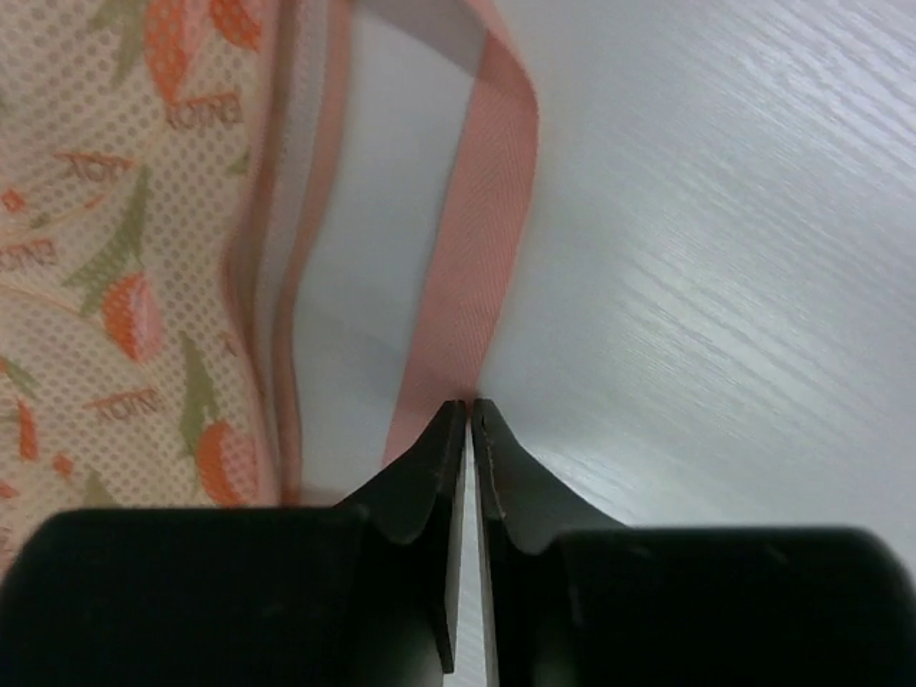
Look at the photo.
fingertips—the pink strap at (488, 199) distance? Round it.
6cm
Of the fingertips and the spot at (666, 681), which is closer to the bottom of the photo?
the spot at (666, 681)
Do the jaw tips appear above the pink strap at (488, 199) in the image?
no
